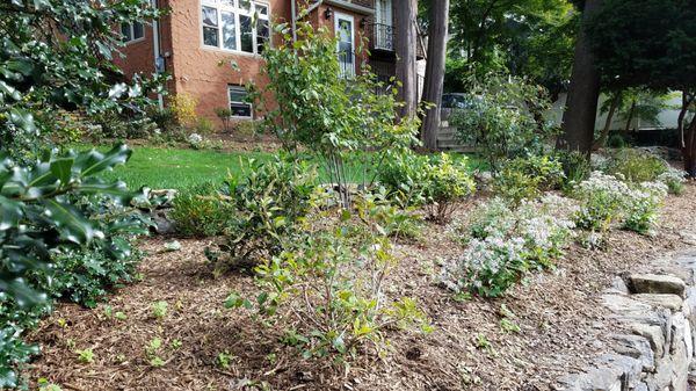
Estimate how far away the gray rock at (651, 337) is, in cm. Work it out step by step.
Opposite edges: (632, 324), (663, 354)
True span: about 27.1 cm
Span in pixels = sqrt((663 - 632)^2 + (354 - 324)^2) = 43 px
Focal length: about 470 px
Distance = focal length * true span / span in pixels = 470 * 27.1 / 43 = 296.2 cm
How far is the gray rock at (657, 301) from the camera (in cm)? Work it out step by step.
Opposite edges: (631, 295), (681, 308)
True span: about 37.5 cm
Span in pixels = sqrt((681 - 631)^2 + (308 - 295)^2) = 52 px
Distance = focal length * true span / span in pixels = 470 * 37.5 / 52 = 338.9 cm
